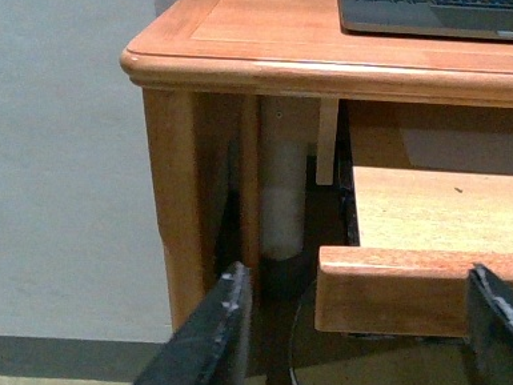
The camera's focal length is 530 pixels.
> Which way is the desk leg @ (181, 208) from the fingertips, left or right, and how far? [cm]
11.5 to the left
> Project the fingertip-to-desk leg @ (181, 208) vector onto the approach axis: how long is it? [cm] Just the number.
28.3
